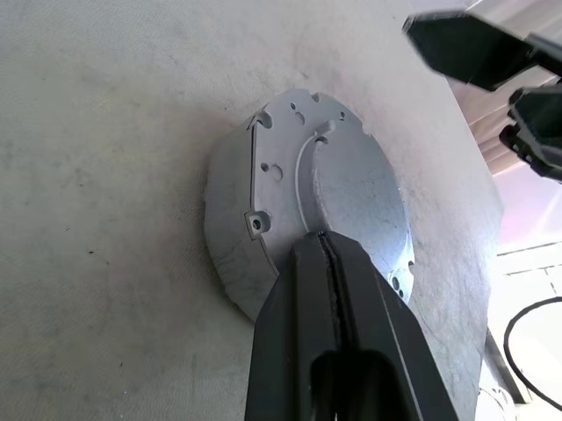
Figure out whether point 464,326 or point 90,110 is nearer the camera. I'd say point 90,110.
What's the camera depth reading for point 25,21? Approximately 4.1 in.
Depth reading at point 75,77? About 4.3 in from the camera.
